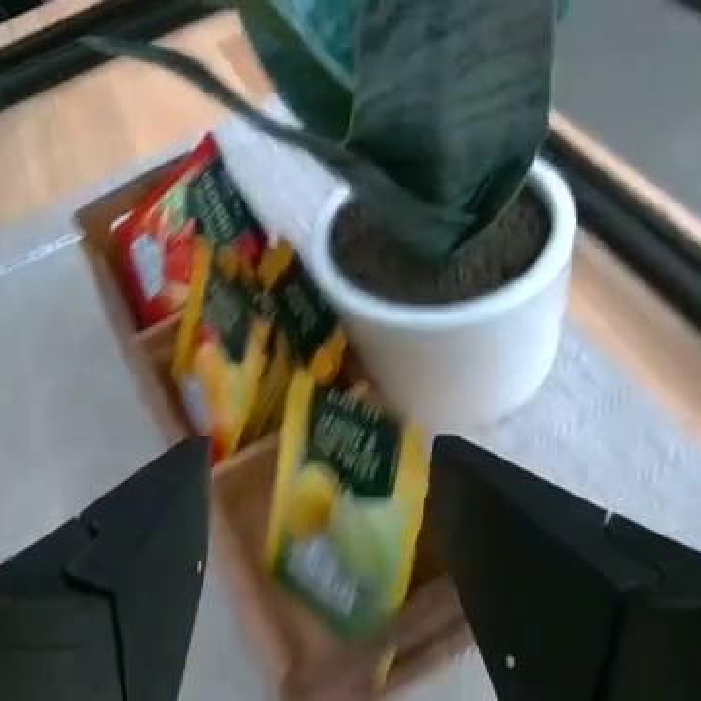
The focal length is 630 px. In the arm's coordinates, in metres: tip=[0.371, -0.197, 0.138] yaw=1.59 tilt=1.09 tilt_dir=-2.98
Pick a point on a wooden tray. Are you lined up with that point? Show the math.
Wooden tray: pixel (328, 668)
Where the gripper would land, going straight down: (393, 616)
Gap right in the picture ≈ -0.021 m
Gap up in the picture ≈ -0.009 m
Picture right, in the arm's axes = (cos(yaw), sin(yaw)) = (cos(1.59), sin(1.59)) = (-0.019, 1.000)
Picture up, in the arm's axes = (-sin(yaw), cos(yaw)) = (-1.000, -0.019)
Move = gap right × picture right + gap up × picture up = -0.021 × (-0.019, 1.000) + (-0.009) × (-1.000, -0.019) = (0.009, -0.021) m
Goal = tip + move = (0.371, -0.197) + (0.009, -0.021) = (0.380, -0.218) m
Length of the move = √(0.009² + (-0.021)²) = 0.023 m
Lined up (within 0.02 m)? 0.023 ≥ 0.02, so no
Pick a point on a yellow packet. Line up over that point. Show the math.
Yellow packet: pixel (224, 328)
Where the gripper would land, going straight down: (393, 616)
Gap right in the picture ≈ -0.046 m
Gap up in the picture ≈ 0.100 m
Picture right, in the arm's axes = (cos(yaw), sin(yaw)) = (cos(1.59), sin(1.59)) = (-0.019, 1.000)
Picture up, in the arm's axes = (-sin(yaw), cos(yaw)) = (-1.000, -0.019)
Move = gap right × picture right + gap up × picture up = -0.046 × (-0.019, 1.000) + 0.100 × (-1.000, -0.019) = (-0.099, -0.048) m
Goal = tip + move = (0.371, -0.197) + (-0.099, -0.048) = (0.272, -0.245) m
Length of the move = √((-0.099)² + (-0.048)²) = 0.110 m
Lined up to begin with (within 0.02 m)? 0.110 ≥ 0.02, so no
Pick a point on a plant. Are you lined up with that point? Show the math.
Plant: pixel (409, 78)
Where the gripper would land, going straight down: (393, 616)
Gap right in the picture ≈ 0.028 m
Gap up in the picture ≈ 0.091 m
Picture right, in the arm's axes = (cos(yaw), sin(yaw)) = (cos(1.59), sin(1.59)) = (-0.019, 1.000)
Picture up, in the arm's axes = (-sin(yaw), cos(yaw)) = (-1.000, -0.019)
Move = gap right × picture right + gap up × picture up = 0.028 × (-0.019, 1.000) + 0.091 × (-1.000, -0.019) = (-0.092, 0.026) m
Goal = tip + move = (0.371, -0.197) + (-0.092, 0.026) = (0.279, -0.171) m
Length of the move = √((-0.092)² + 0.026²) = 0.096 m
Lined up (within 0.02 m)? 0.096 ≥ 0.02, so no
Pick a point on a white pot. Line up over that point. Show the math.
White pot: pixel (458, 359)
Where the gripper would land, going straight down: (393, 616)
Gap right in the picture ≈ 0.033 m
Gap up in the picture ≈ 0.083 m
Picture right, in the arm's axes = (cos(yaw), sin(yaw)) = (cos(1.59), sin(1.59)) = (-0.019, 1.000)
Picture up, in the arm's axes = (-sin(yaw), cos(yaw)) = (-1.000, -0.019)
Move = gap right × picture right + gap up × picture up = 0.033 × (-0.019, 1.000) + 0.083 × (-1.000, -0.019) = (-0.084, 0.031) m
Goal = tip + move = (0.371, -0.197) + (-0.084, 0.031) = (0.287, -0.166) m
Length of the move = √((-0.084)² + 0.031²) = 0.090 m
Lined up to begin with (within 0.02 m)? 0.090 ≥ 0.02, so no
